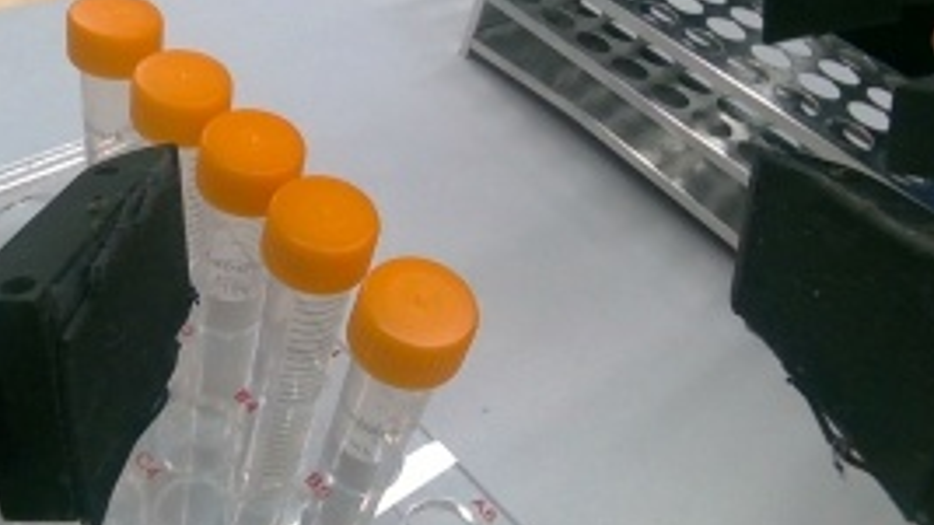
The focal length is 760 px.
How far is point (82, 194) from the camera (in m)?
0.082
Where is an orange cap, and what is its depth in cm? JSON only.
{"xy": [414, 323], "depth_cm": 12.4}
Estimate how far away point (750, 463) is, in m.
0.263
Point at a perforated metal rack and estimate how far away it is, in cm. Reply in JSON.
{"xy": [589, 40], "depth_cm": 37.5}
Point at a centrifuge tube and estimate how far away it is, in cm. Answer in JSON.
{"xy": [320, 232], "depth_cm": 13.4}
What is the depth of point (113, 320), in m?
0.074
